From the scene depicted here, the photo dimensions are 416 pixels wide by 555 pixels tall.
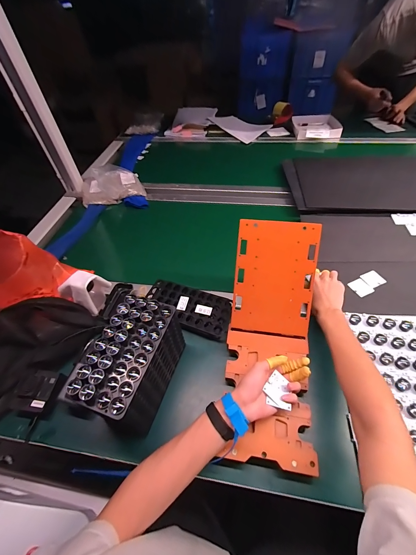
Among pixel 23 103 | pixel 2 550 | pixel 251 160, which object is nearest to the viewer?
pixel 2 550

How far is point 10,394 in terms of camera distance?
0.504m

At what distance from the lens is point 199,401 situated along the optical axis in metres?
0.515

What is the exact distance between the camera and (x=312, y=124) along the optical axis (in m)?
1.253

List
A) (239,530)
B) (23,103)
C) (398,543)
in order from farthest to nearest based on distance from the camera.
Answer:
(23,103) → (239,530) → (398,543)

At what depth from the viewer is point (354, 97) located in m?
1.266

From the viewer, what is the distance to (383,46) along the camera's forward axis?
1070mm

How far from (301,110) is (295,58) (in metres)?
0.340

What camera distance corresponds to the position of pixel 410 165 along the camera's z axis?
2.966ft

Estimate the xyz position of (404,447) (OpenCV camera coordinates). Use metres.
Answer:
(0.242, 0.209, 0.311)

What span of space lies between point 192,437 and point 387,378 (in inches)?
15.08

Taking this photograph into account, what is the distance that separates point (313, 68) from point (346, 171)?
1400 mm

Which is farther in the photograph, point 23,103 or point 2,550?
point 23,103

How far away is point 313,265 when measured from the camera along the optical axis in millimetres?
505

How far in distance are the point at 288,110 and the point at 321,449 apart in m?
1.404

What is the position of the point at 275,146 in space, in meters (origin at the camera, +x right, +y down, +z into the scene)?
(0.312, -0.608, 1.173)

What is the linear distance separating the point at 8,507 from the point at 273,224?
693 mm

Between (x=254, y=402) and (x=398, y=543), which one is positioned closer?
(x=398, y=543)

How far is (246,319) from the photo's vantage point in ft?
1.788

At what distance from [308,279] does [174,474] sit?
408 millimetres

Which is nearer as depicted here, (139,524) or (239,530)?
(139,524)

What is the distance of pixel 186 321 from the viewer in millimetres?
586

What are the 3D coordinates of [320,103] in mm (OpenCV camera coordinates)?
(886, -1365, 1986)
